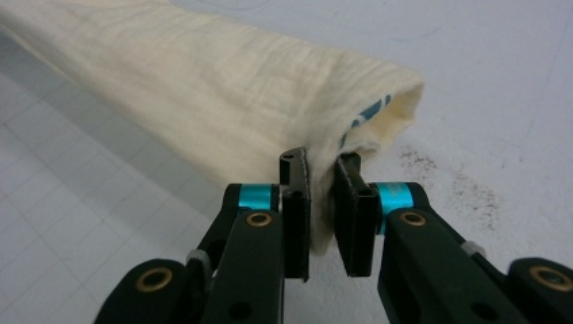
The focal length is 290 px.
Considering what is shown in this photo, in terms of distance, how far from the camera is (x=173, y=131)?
0.128 m

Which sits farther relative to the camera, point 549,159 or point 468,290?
point 549,159

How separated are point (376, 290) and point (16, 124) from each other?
23.8 centimetres

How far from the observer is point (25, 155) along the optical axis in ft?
0.578

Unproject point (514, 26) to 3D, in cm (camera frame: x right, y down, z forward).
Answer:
(16.1, -9.6, 20.5)

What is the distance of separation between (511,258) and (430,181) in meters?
0.045

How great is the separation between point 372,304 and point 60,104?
0.227 m

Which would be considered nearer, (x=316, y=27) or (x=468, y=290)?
(x=468, y=290)

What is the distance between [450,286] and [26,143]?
0.766 ft

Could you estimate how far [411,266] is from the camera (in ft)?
0.190

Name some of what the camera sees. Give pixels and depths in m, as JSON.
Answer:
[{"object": "cloth", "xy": [204, 88], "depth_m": 0.132}]

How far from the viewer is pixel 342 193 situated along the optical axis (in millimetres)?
89

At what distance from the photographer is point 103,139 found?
0.583 ft

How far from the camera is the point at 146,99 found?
13.9cm

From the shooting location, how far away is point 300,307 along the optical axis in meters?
0.118

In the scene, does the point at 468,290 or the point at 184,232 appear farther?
the point at 184,232

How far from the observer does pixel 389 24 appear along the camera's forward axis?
217mm

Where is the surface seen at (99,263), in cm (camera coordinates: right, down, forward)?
(-8.7, 4.7, 13.6)
